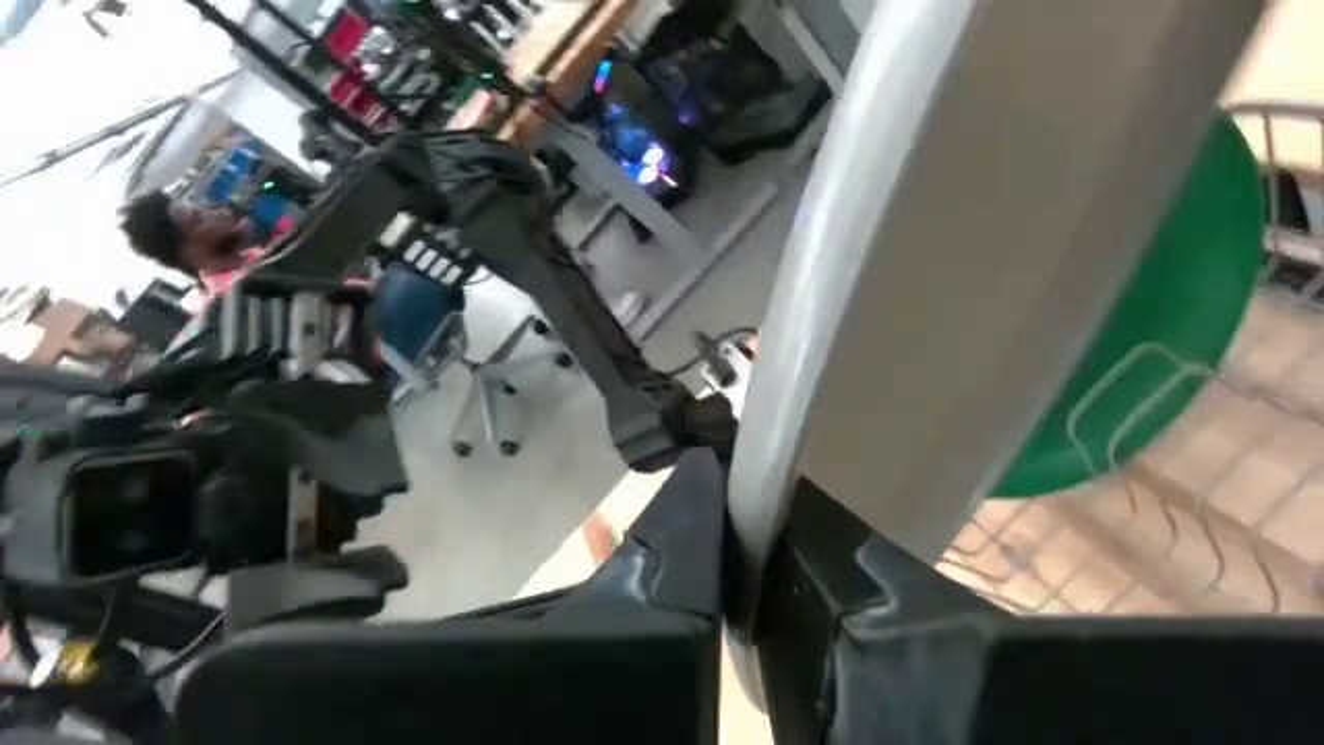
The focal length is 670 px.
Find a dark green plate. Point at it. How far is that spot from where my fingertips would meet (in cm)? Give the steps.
Where the fingertips would meet: pixel (724, 485), depth ≈ 10.9 cm
Dark green plate: pixel (1180, 311), depth ≈ 39.7 cm
Forward = object depth - fingertip depth = 39.7 - 10.9 = 28.8 cm
Right of the fingertips ≈ 30.1 cm
Down from the fingertips ≈ -5.4 cm
Straight-line distance = √(forward² + right² + down²) = √(28.8² + 30.1² + (-5.4)²) = 42.0 cm
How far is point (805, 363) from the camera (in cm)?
7.6
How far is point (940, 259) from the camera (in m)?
0.135
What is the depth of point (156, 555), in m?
0.241
